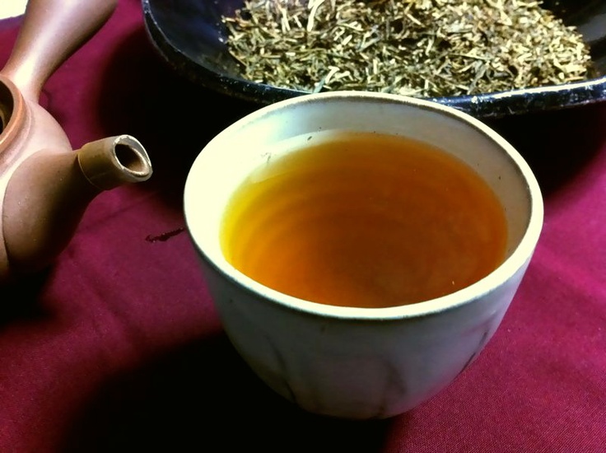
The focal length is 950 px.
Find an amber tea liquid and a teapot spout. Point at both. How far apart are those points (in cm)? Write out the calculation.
Amber tea liquid: at (364, 221), depth ≈ 26.8 cm
Teapot spout: at (114, 161), depth ≈ 26.9 cm
Gap in the image plane ≈ 7.3 cm
Depth gap = 26.9 - 26.8 = 0.1 cm
Total distance = √(gap in the image plane² + depth gap²) = √(7.3² + 0.1²) = 7.3 cm
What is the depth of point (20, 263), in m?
0.30
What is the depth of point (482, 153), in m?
0.25
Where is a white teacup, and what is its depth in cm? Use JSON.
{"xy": [360, 336], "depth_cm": 21.1}
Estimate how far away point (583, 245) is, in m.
0.34
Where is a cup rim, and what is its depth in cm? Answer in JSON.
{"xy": [396, 310], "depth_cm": 20.7}
